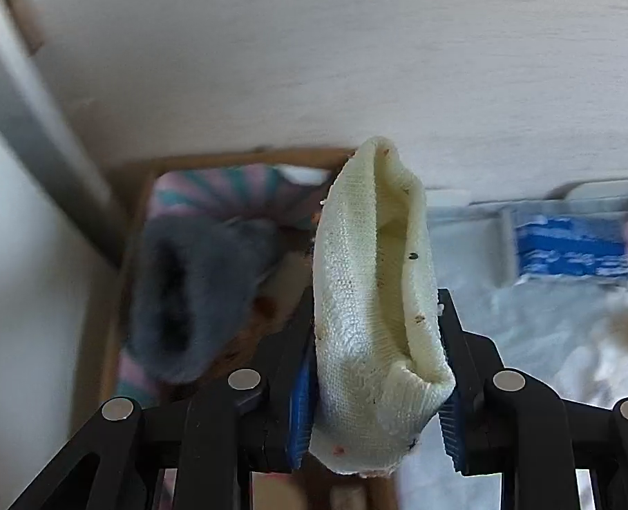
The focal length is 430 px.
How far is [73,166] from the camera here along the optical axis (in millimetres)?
263

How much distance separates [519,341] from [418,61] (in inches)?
8.83

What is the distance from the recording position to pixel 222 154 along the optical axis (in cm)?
31.0

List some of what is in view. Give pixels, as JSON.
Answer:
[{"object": "cardboard box", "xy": [101, 324]}]

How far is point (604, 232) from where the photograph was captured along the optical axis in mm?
325

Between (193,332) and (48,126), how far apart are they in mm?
164

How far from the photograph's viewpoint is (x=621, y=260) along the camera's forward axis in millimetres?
310

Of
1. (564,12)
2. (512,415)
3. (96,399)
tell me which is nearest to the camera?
(512,415)

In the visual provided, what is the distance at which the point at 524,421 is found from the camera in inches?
2.51

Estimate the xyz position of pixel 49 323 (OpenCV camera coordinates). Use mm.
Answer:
(-178, 49, 242)

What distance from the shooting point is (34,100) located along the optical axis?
0.697 ft

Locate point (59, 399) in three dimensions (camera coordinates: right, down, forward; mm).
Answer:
(-177, 100, 241)

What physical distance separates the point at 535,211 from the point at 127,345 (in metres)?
0.350

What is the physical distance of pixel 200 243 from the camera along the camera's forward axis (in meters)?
0.216

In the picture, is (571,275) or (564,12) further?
(571,275)

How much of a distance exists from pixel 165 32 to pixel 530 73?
24.2 cm

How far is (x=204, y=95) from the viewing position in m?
0.267

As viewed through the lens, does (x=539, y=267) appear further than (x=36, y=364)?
Yes
